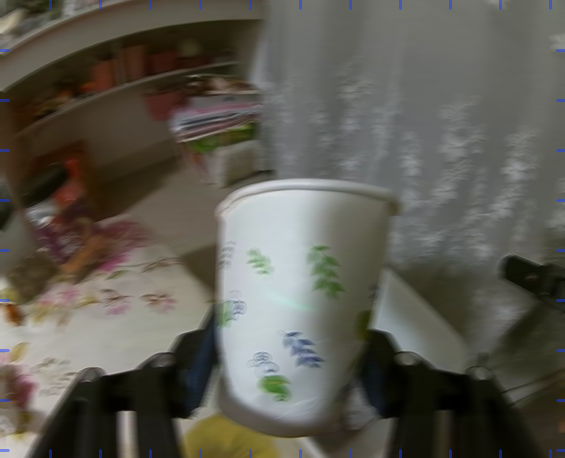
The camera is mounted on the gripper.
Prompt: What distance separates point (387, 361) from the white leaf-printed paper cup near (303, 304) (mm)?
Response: 37 mm.

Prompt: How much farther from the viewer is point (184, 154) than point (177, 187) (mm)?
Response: 197 mm.

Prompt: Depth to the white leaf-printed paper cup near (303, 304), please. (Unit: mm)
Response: 72 mm.

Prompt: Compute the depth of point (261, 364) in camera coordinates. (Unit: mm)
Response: 71 mm.

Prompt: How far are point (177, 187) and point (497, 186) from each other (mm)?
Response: 1030 mm.

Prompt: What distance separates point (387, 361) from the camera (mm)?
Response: 74 mm.

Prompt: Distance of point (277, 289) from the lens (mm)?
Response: 73 mm.

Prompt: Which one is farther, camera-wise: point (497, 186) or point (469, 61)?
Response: Point (497, 186).

